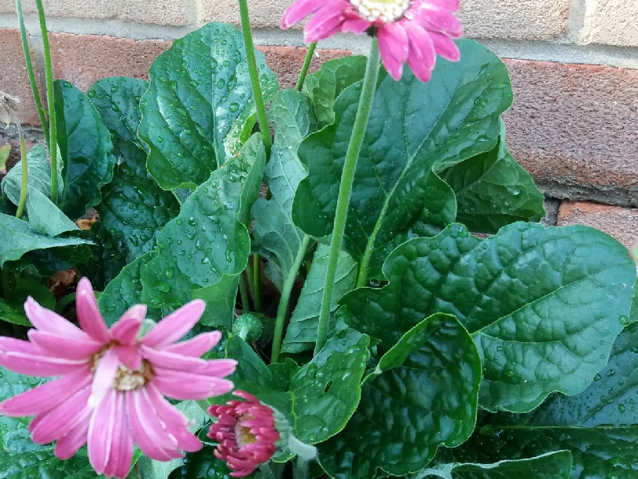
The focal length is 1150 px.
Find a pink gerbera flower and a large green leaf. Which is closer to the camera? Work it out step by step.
Pink gerbera flower: pixel (111, 381), depth ≈ 39.8 cm
Large green leaf: pixel (510, 304), depth ≈ 54.9 cm
Compare the depths: 39.8 < 54.9
Answer: pink gerbera flower
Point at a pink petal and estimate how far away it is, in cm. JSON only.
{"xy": [45, 395], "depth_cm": 40.8}
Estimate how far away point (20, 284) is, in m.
0.71
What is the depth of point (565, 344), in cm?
53.1
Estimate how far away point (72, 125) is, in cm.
73.5
